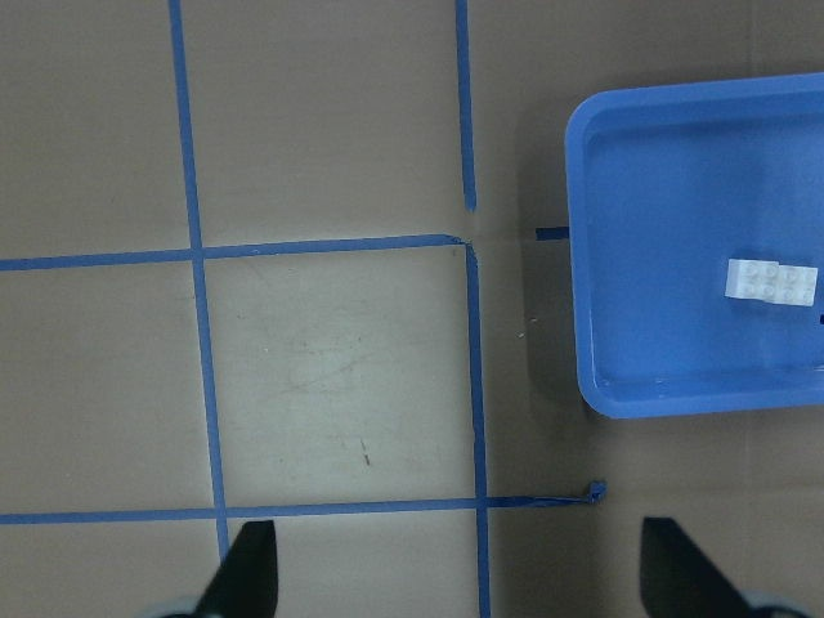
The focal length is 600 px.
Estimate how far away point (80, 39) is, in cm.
50.7
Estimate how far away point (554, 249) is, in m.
0.515
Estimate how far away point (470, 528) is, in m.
0.546
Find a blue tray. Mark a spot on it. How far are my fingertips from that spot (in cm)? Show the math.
Where the fingertips would meet: pixel (461, 525), depth ≈ 16.0 cm
Blue tray: pixel (690, 177), depth ≈ 50.6 cm
Ahead = object depth − fingertip depth = 50.6 − 16.0 = 34.6 cm
Right of the fingertips ≈ 22.1 cm
Down from the fingertips ≈ -17.2 cm
Distance = √(ahead² + right² + down²) = √(34.6² + 22.1² + (-17.2)²) = 44.5 cm
